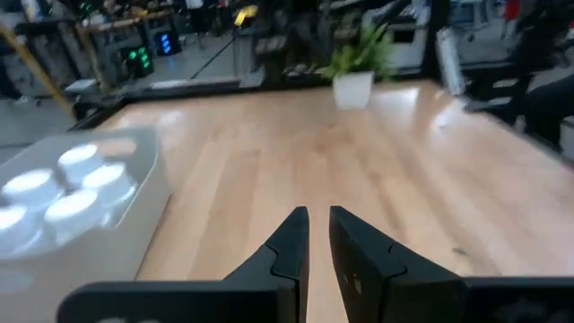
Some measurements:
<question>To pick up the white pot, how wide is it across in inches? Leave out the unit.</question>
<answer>2.6</answer>
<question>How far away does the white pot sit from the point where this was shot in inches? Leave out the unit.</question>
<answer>20.0</answer>
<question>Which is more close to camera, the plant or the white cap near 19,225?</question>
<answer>white cap</answer>
